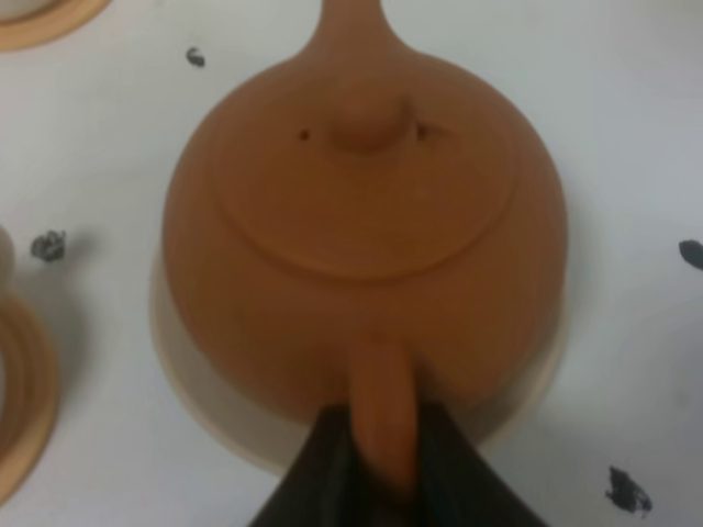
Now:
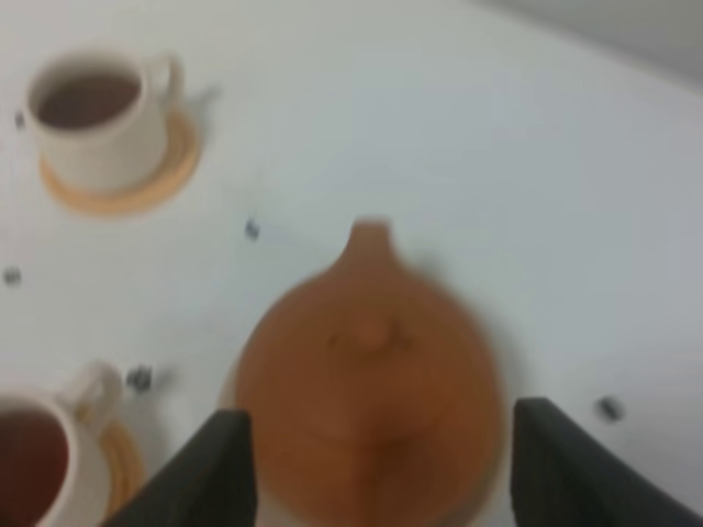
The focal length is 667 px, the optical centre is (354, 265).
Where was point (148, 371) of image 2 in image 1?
[61, 239]
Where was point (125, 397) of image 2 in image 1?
[28, 272]
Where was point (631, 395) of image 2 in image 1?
out of view
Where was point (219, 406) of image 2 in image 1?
[153, 280]
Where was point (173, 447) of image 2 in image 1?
[95, 330]
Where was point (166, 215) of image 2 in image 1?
[80, 44]
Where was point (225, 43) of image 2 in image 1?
out of view
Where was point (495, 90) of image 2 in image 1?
out of view
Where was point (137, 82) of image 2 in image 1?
out of view
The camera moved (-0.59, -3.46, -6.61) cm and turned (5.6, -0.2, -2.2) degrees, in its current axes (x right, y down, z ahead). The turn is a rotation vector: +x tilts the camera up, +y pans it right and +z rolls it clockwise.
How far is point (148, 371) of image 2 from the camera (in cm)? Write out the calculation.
Same point in image 1: (61, 239)
Lens distortion: small
With the camera's turn undone = (61, 239) rotated by (-5.6, 0.2, 2.2) degrees = (64, 293)
Shift in x = 64 − 148 = -84 px
Pixels from centre = 64 − 354 = -290 px
Depth = (focal length × move right − pixels from centre × move ahead) / shift = (667 × (-0.59) − (-290) × (-6.61)) / (-84) = (-393.53 − 1916.9) / (-84) = -2310.43 / (-84) = 27.5 cm
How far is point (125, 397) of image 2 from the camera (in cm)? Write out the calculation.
Same point in image 1: (28, 272)
Lens distortion: small
With the camera's turn undone = (28, 272) rotated by (-5.6, 0.2, 2.2) degrees = (28, 325)
Shift in x = 28 − 125 = -97 px
Pixels from centre = 28 − 354 = -326 px
Depth = (focal length × move right − pixels from centre × move ahead) / shift = (667 × (-0.59) − (-326) × (-6.61)) / (-97) = (-393.53 − 2154.86) / (-97) = -2548.39 / (-97) = 26.3 cm
